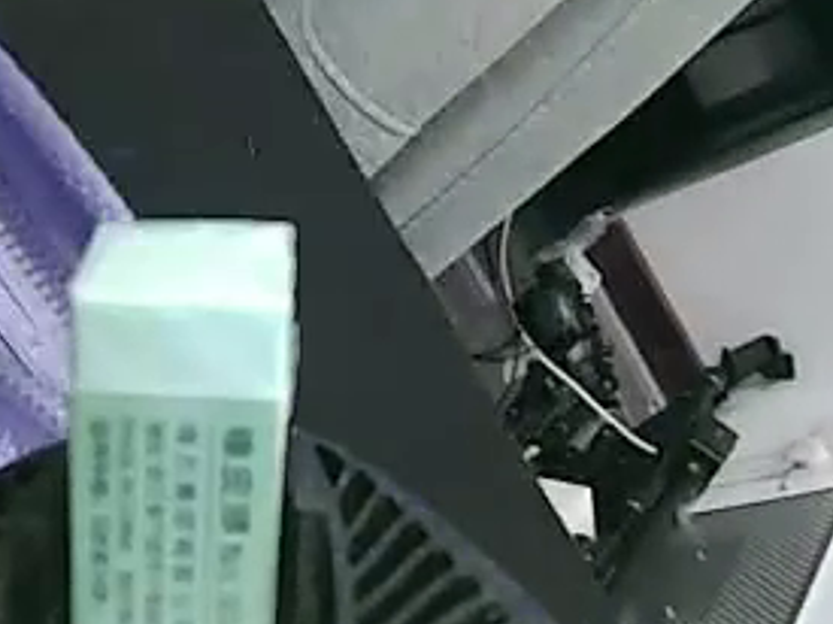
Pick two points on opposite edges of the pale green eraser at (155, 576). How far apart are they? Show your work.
Real span ≈ 1.8 cm
Edges: (71, 575), (277, 579)
Span in the image = √((277 − 71)² + (579 − 575)²) = 206 px
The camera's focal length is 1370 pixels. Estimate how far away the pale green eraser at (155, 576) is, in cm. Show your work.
Depth = focal length × real span ÷ span in the image = 1370 × 1.8 ÷ 206 = 12.0 cm
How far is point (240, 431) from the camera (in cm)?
12.0
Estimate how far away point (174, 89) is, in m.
0.41
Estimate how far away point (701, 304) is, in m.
1.85
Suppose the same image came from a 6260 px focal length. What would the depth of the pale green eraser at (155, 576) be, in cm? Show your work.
Depth = focal length × real span ÷ span in the image = 6260 × 1.8 ÷ 206 = 54.7 cm
